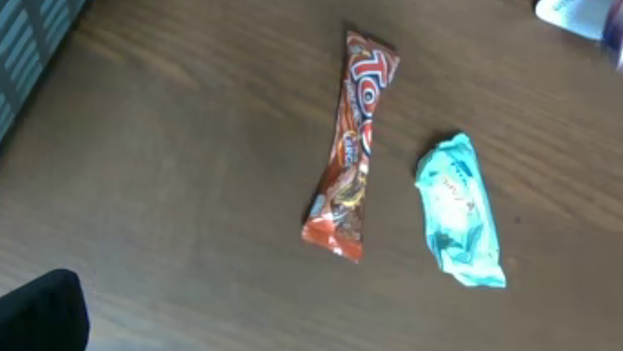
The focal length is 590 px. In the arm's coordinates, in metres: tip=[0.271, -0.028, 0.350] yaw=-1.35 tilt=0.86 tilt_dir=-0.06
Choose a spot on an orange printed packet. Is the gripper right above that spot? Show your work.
Orange printed packet: pixel (331, 230)
Going straight down, the gripper lands at: (202, 311)
Offset right in the picture ≈ 0.089 m
Offset up in the picture ≈ 0.060 m
Picture right, in the arm's axes = (cos(yaw), sin(yaw)) = (cos(-1.35), sin(-1.35)) = (0.219, -0.976)
Picture up, in the arm's axes = (-sin(yaw), cos(yaw)) = (0.976, 0.219)
Move = offset right · picture right + offset up · picture up = 0.089 · (0.219, -0.976) + 0.060 · (0.976, 0.219) = (0.078, -0.074) m
New position = tip + move = (0.271, -0.028) + (0.078, -0.074) = (0.349, -0.102) m
Length of the move = √(0.078² + (-0.074)²) = 0.108 m
Lined up (within 0.02 m)? 0.108 ≥ 0.02, so no
